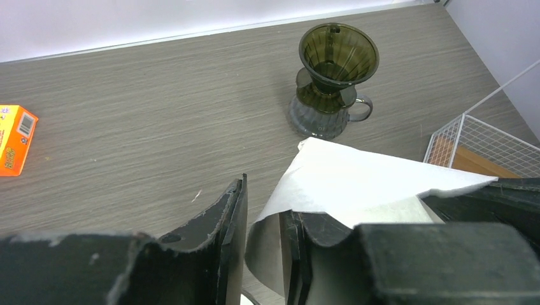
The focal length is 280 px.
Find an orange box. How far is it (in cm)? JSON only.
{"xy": [17, 120], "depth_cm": 41.8}
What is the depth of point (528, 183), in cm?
12.5
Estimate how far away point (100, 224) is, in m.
0.407
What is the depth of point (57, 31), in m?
0.493
